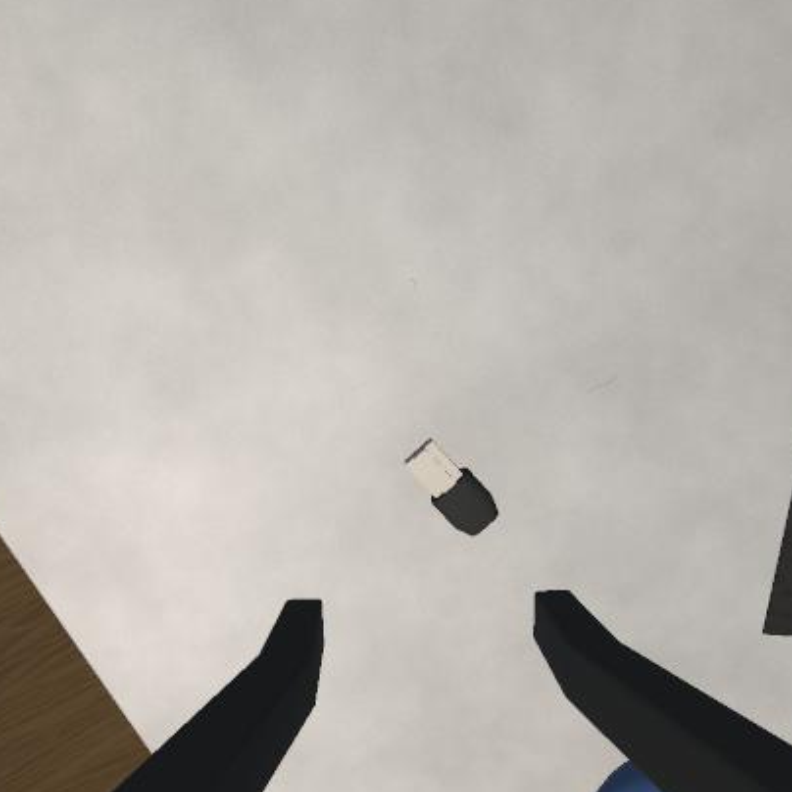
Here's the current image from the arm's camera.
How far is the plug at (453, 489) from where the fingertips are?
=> 7.5 cm
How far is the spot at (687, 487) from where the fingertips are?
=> 12.8 cm
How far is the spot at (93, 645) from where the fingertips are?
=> 14.7 cm
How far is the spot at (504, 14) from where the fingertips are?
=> 17.4 cm
